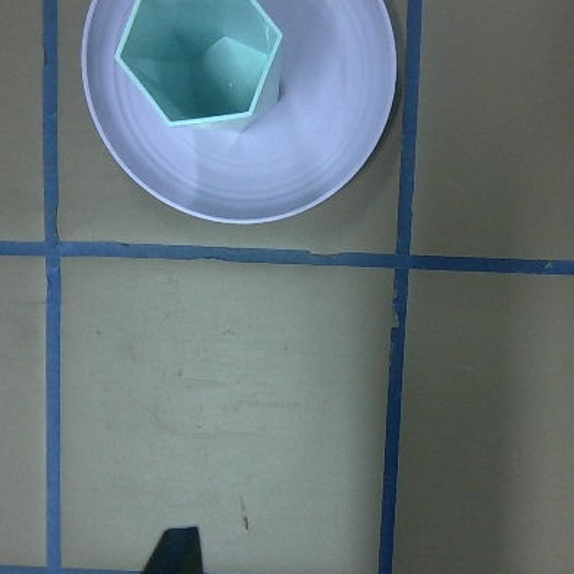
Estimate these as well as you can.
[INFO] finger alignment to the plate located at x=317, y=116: 1 inch left; 6 inches up
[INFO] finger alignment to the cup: 5 inches left; 7 inches up
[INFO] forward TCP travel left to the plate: 12 inches
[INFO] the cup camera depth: 17 inches
